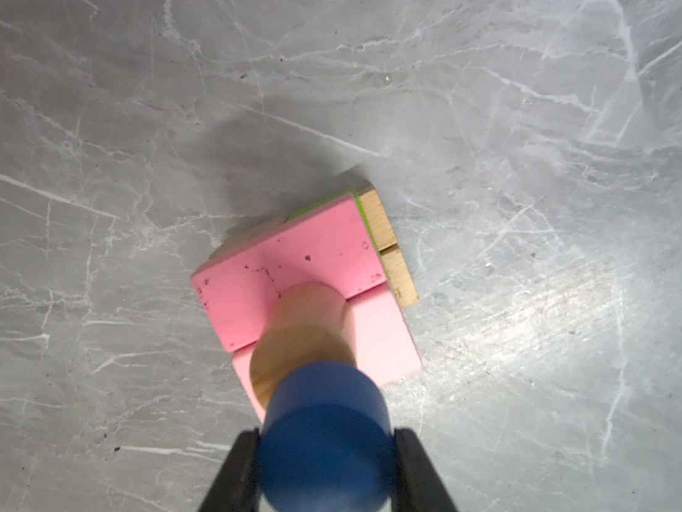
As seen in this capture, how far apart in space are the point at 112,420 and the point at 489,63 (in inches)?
9.66

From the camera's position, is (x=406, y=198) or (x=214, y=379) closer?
(x=406, y=198)

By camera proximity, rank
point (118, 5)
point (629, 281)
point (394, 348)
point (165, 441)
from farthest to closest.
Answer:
1. point (165, 441)
2. point (629, 281)
3. point (118, 5)
4. point (394, 348)

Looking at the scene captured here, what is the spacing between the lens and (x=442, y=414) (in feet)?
0.72

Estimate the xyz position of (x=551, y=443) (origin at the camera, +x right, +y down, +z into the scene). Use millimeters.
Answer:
(106, 87, 224)

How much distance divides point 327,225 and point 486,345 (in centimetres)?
11.8

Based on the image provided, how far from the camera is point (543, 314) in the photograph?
8.11 inches

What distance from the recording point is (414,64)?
177mm

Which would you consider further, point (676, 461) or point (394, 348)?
point (676, 461)

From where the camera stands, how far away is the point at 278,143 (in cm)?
18.5

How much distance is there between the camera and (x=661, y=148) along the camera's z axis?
18.6 centimetres

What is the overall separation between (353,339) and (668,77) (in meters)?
0.17

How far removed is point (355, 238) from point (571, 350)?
0.14 meters

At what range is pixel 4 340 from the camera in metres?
0.21

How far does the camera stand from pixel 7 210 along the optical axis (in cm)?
19.2

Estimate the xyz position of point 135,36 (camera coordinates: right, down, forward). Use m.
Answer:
(-0.091, -0.090, 0.173)

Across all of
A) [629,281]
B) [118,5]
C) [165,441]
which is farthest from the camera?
[165,441]

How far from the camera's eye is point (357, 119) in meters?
0.18

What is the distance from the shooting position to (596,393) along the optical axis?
0.22 meters

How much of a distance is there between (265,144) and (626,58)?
0.526 ft

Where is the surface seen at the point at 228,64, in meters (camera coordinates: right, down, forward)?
(-0.050, -0.079, 0.176)

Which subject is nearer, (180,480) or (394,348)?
(394,348)
